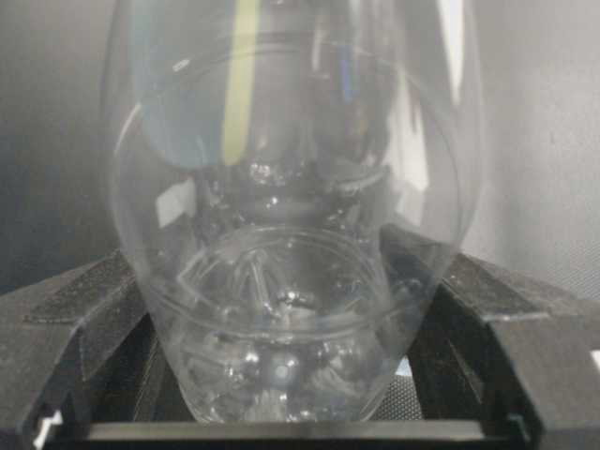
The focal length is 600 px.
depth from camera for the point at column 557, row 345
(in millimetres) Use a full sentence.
From the lens, the point at column 557, row 345 is about 79 mm away.
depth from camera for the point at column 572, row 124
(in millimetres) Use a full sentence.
From the lens, the point at column 572, row 124 is about 201 mm away.
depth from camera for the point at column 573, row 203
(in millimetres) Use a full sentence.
From the lens, the point at column 573, row 203 is about 194 mm away.
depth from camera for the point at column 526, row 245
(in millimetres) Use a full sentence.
From the lens, the point at column 526, row 245 is about 189 mm away.
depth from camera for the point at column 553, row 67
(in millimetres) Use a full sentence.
From the lens, the point at column 553, row 67 is about 206 mm away.
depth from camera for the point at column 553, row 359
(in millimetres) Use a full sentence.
From the lens, the point at column 553, row 359 is about 78 mm away.
